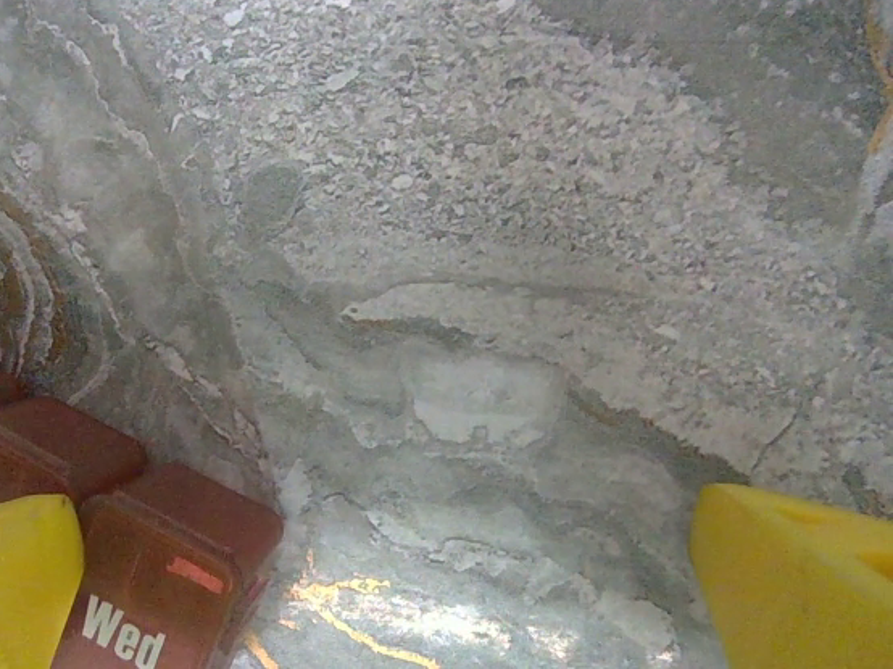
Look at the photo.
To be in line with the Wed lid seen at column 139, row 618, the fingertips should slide 3.7 centimetres to the left.
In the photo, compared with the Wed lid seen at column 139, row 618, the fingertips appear higher.
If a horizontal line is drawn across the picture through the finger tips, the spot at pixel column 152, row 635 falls below it.
